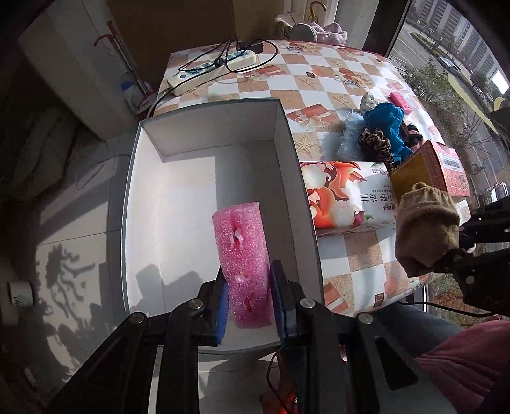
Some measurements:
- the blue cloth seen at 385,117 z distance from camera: 23.6 centimeters
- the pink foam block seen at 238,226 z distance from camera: 9.3 centimeters
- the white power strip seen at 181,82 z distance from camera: 32.8 centimeters
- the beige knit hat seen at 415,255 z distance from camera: 11.0 centimeters
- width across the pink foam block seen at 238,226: 2.5 centimeters
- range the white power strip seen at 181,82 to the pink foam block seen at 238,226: 40.0 centimeters
